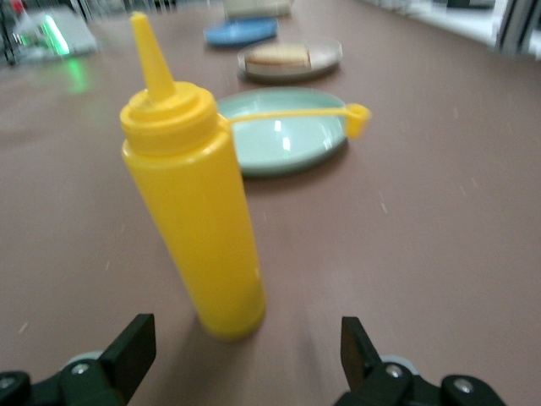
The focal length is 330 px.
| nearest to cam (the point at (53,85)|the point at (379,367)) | The point at (379,367) |
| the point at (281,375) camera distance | 19 cm |
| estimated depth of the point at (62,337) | 22 cm |
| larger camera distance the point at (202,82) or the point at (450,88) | The point at (202,82) |
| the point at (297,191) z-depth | 32 cm |
